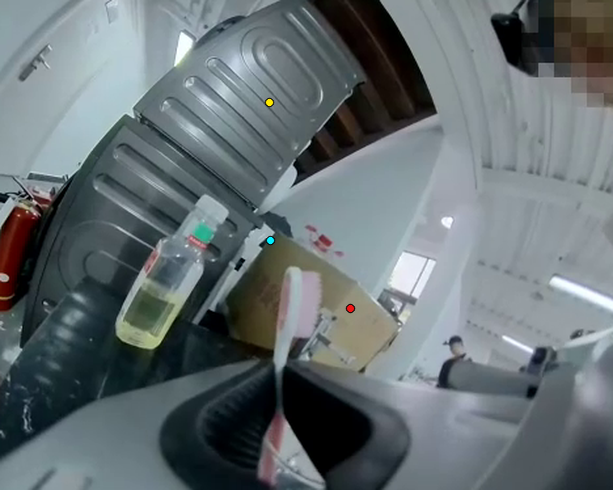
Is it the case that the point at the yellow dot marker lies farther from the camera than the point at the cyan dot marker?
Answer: No
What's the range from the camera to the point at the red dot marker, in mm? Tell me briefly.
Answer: About 598 millimetres.
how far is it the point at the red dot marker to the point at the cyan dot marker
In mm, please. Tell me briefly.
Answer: Somewhere around 541 millimetres.
